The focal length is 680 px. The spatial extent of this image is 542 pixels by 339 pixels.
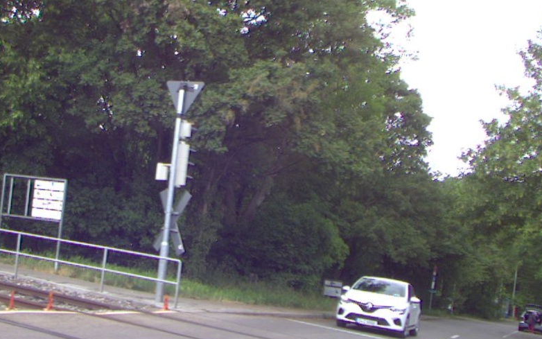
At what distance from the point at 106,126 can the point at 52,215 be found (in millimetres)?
3025

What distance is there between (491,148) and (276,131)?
21382 millimetres

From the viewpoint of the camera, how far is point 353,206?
1595 inches

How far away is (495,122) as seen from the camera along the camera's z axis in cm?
3988

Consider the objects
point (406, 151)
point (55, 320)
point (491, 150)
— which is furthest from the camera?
point (406, 151)

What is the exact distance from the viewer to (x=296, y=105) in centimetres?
1796

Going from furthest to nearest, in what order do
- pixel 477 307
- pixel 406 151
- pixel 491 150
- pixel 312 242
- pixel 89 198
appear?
1. pixel 477 307
2. pixel 406 151
3. pixel 491 150
4. pixel 312 242
5. pixel 89 198

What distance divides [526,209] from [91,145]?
75.6 ft

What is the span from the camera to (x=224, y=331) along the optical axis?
11.1 meters

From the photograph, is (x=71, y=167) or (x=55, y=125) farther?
(x=71, y=167)

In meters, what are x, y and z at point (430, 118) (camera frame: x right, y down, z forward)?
(9.38, -2.84, 44.03)

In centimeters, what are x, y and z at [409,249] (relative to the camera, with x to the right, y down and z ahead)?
(753, 438, 3989)

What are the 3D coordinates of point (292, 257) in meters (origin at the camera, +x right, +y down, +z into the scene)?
(0.86, 3.63, 29.62)

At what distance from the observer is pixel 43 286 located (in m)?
13.7

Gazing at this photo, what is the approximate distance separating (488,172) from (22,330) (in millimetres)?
33126

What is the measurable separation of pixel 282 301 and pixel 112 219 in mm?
5976

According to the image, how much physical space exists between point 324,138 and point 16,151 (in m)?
8.64

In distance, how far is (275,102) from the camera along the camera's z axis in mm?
17276

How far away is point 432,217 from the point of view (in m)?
42.2

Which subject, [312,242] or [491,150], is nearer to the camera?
[312,242]

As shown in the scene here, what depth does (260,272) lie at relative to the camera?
2926cm

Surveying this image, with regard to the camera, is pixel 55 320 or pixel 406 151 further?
pixel 406 151

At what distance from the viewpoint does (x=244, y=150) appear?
20.3 metres
